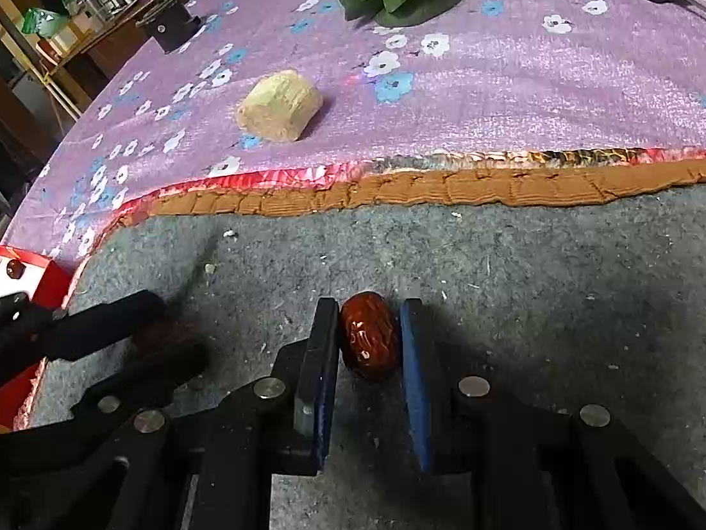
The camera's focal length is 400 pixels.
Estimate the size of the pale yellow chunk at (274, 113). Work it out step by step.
Physical size ≈ 4.3 cm
Edges: (257, 137), (303, 75)
Size in the image = √((303 - 257)² + (137 - 75)²) = 77 px
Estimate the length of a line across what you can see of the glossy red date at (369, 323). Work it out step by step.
Physical size ≈ 2.8 cm
Edges: (366, 290), (374, 380)
Size in the image = √((374 - 366)² + (380 - 290)²) = 90 px
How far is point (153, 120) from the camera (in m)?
0.33
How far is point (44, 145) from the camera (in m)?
2.87
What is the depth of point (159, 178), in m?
0.26
